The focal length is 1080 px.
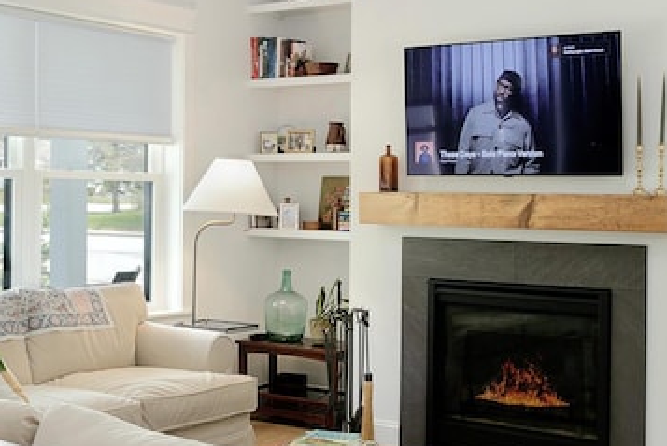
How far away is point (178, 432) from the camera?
15.2 feet

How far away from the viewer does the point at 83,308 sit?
513 cm

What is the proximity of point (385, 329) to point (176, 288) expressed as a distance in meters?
1.32

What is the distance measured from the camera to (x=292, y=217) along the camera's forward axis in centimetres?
636

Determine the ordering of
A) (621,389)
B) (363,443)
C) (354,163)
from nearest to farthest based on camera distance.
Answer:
(363,443) → (621,389) → (354,163)

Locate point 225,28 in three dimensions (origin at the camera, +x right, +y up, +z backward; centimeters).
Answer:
(-63, 113, -636)

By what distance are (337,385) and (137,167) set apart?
5.49 ft

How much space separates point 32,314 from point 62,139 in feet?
3.51

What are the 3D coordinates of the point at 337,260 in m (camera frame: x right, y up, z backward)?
(0.02, -0.22, -6.43)

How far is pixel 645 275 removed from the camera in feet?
15.5

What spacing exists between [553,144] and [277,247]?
2.30 m

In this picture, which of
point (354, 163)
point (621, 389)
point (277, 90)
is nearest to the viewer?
point (621, 389)

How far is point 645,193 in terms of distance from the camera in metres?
4.65

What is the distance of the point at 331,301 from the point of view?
6250mm

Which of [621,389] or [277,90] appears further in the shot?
[277,90]

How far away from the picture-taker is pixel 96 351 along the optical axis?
511 centimetres

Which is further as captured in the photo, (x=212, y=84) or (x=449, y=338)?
(x=212, y=84)

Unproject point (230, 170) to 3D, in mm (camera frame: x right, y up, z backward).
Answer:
(-538, 272, -5667)

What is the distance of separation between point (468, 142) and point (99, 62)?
2.00 m

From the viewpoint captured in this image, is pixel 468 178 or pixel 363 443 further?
pixel 468 178

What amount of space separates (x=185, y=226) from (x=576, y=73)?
241 cm

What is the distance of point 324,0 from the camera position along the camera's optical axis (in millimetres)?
6111

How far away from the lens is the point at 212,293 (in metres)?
6.27
